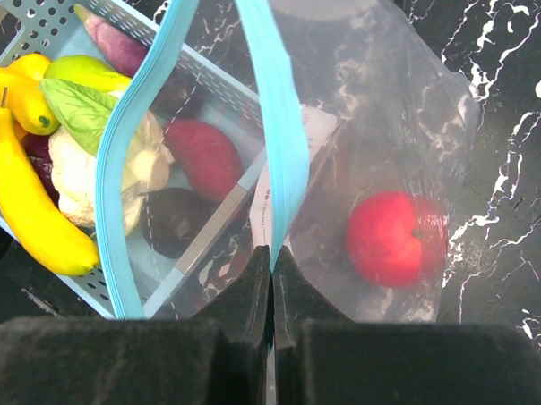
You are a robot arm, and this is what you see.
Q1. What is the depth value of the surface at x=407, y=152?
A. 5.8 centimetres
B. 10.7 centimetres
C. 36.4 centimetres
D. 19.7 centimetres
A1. C.

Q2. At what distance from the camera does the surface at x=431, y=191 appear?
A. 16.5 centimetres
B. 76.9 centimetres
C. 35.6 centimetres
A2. C.

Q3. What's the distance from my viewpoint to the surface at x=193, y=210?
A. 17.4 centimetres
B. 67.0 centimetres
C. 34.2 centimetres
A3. C.

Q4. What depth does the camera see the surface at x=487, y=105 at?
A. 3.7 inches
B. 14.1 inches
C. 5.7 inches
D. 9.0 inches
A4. B.

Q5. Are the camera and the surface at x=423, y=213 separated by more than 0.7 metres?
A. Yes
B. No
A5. B.

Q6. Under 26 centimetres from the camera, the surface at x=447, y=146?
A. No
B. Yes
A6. A.

